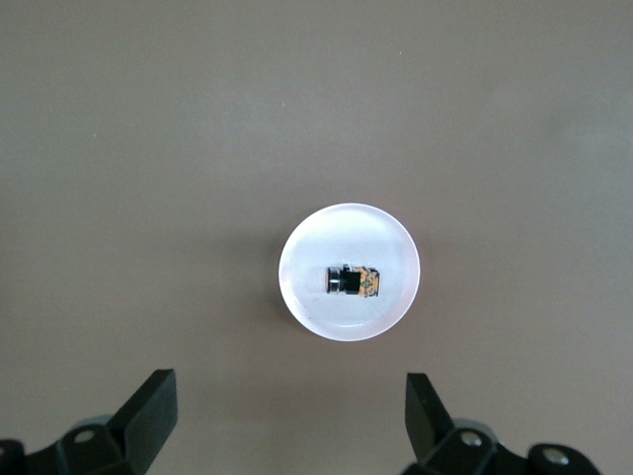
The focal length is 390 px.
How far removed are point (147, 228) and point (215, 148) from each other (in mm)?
138

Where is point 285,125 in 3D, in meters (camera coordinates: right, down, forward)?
(-0.040, -0.144, 0.502)

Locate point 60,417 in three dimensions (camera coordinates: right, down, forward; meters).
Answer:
(-0.361, 0.254, 0.550)

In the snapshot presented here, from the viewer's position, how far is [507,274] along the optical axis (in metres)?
0.54

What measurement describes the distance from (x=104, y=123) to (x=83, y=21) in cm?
12.1

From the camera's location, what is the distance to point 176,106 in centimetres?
49.5

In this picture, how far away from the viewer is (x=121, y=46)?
1.585ft

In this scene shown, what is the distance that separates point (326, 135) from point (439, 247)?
21.3 centimetres

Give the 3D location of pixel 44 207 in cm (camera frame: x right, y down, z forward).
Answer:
(-35.3, -4.0, 50.8)

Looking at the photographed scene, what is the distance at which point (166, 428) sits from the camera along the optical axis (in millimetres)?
142

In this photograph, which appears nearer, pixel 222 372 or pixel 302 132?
pixel 302 132

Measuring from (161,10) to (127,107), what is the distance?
4.94 inches

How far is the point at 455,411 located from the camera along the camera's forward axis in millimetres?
565

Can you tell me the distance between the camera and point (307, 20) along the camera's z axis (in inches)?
19.10

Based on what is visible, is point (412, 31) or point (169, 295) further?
point (169, 295)

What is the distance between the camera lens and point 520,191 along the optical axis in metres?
0.52

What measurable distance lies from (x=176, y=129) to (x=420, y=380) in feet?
1.51

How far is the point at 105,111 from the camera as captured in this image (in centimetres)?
49.3

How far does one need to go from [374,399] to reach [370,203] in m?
0.28

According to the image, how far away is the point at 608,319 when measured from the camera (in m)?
0.55
